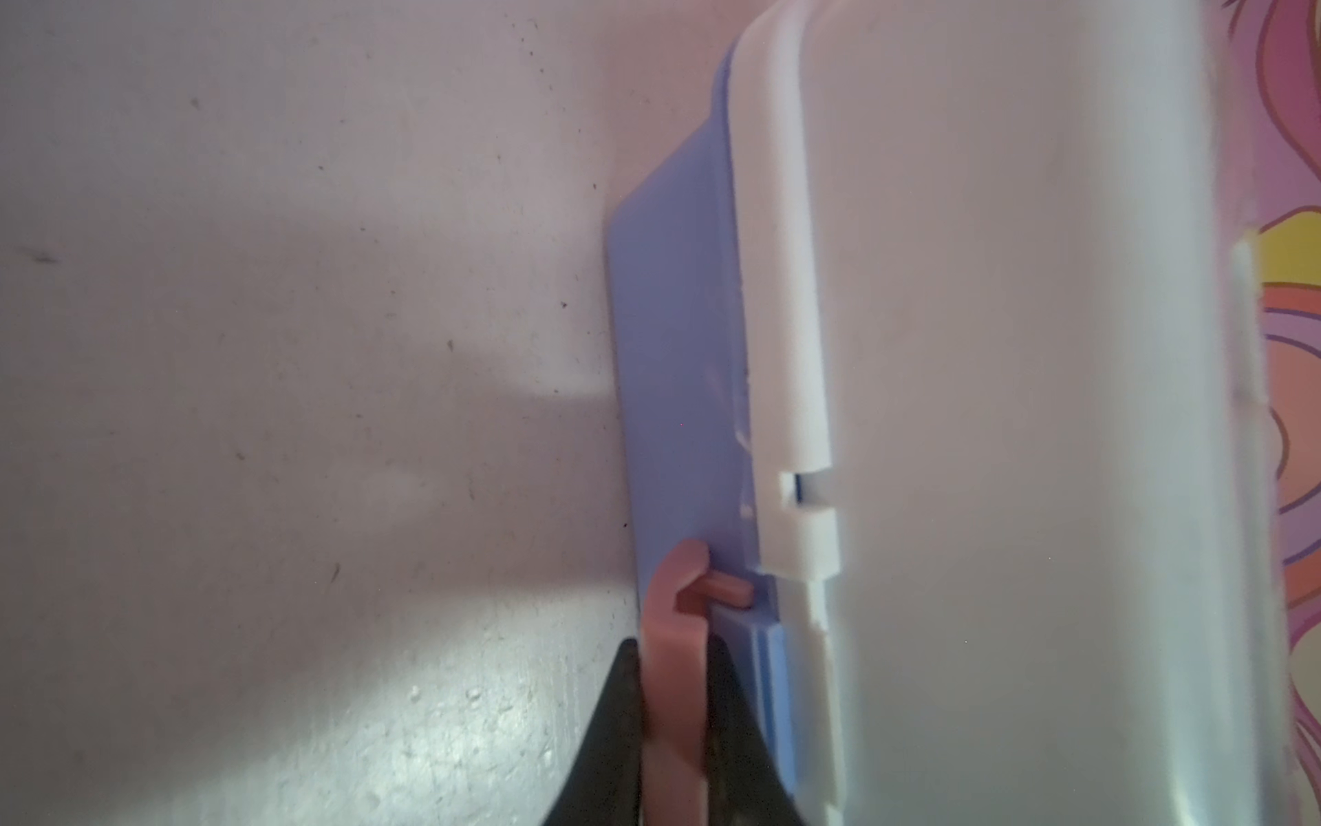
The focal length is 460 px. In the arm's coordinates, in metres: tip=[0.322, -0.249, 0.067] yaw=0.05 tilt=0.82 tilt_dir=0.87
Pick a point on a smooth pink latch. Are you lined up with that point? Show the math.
Smooth pink latch: pixel (681, 629)
Where the gripper would land if lowered vertically: (552, 602)
Offset right in the image ≈ -0.003 m
Offset up in the image ≈ 0.011 m, after correcting for the viewing angle (in raw pixels, the point is below the landing spot)
Image right, in the arm's axes = (cos(yaw), sin(yaw)) = (cos(0.05), sin(0.05)) = (0.999, 0.050)
Image up, in the arm's axes = (-sin(yaw), cos(yaw)) = (-0.050, 0.999)
Move = offset right × image right + offset up × image up = -0.003 × (0.999, 0.050) + 0.011 × (-0.050, 0.999) = (-0.004, 0.011) m
Goal = tip + move = (0.322, -0.249) + (-0.004, 0.011) = (0.318, -0.238) m
Distance to move = √((-0.004)² + 0.011²) = 0.012 m
Lined up (within 0.02 m)? 0.012 < 0.02, so yes
